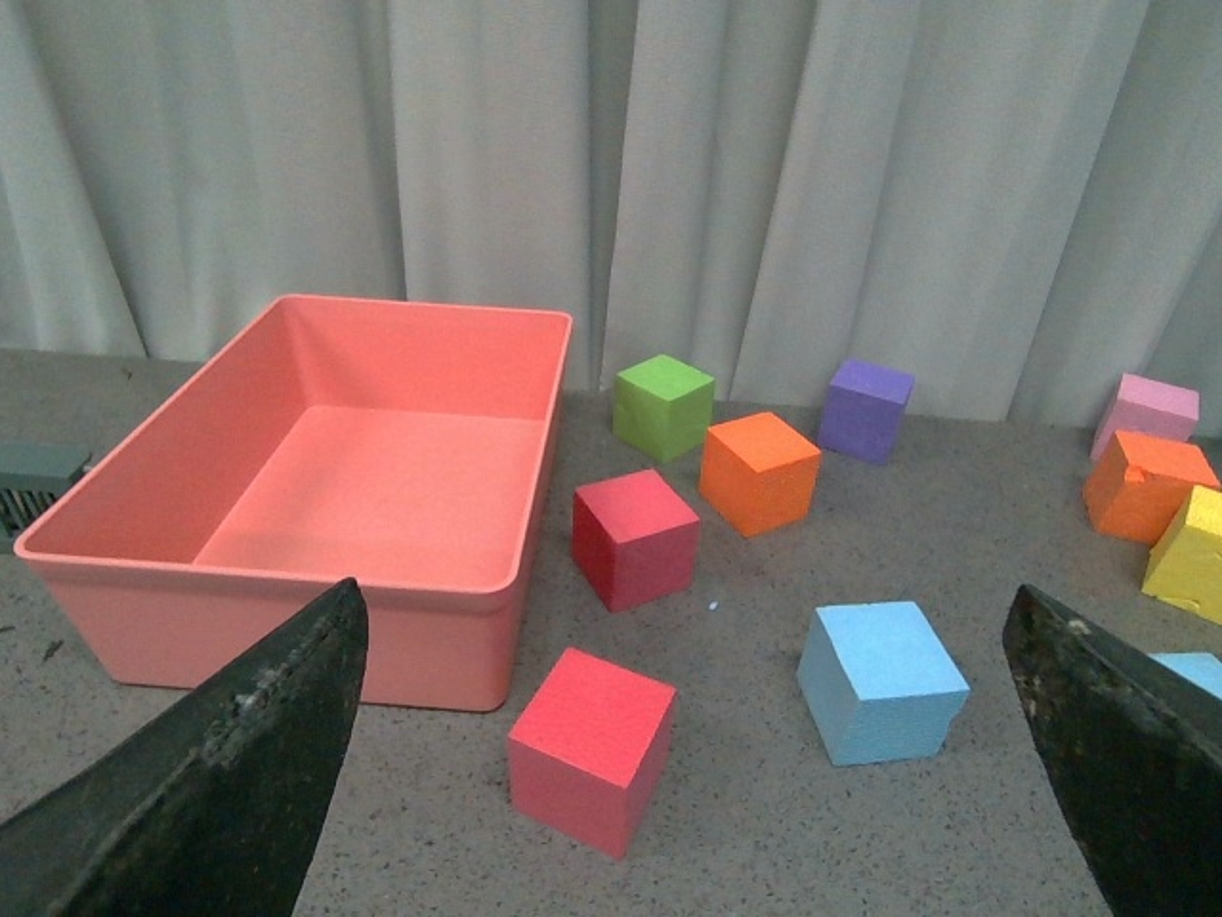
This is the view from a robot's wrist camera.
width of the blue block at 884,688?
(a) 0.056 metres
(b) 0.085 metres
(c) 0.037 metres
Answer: (b)
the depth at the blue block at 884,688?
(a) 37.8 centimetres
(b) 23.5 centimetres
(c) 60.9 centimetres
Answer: (a)
